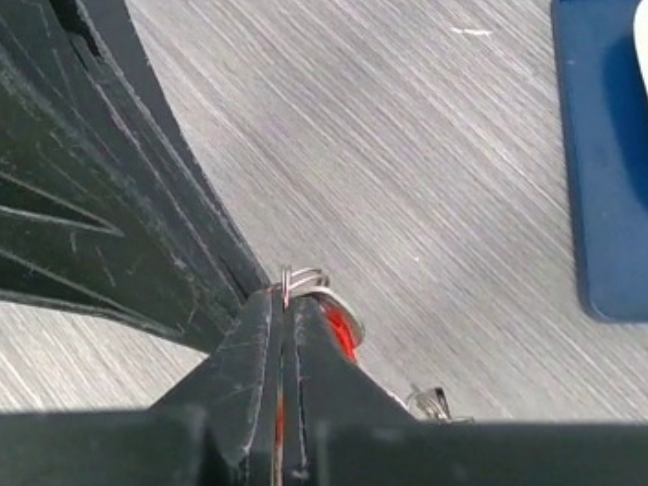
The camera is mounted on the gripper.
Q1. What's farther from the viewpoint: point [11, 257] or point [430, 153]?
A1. point [430, 153]

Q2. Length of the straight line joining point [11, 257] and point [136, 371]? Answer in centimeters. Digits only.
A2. 27.4

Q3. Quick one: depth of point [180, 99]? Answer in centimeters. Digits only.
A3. 44.0

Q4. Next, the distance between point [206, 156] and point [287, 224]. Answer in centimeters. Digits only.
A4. 6.5

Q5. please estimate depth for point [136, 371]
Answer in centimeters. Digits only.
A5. 41.1

